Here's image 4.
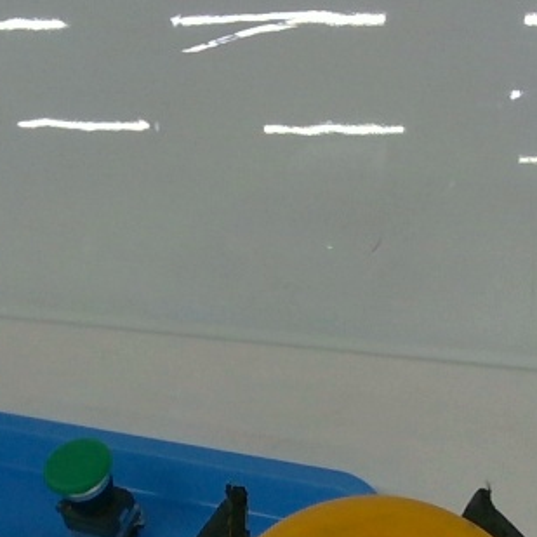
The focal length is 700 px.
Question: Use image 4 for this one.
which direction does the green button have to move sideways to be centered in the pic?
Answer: Right

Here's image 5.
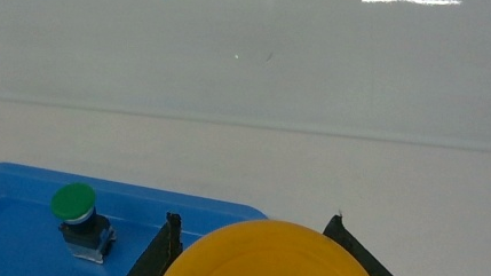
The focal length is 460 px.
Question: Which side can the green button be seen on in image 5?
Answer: Left

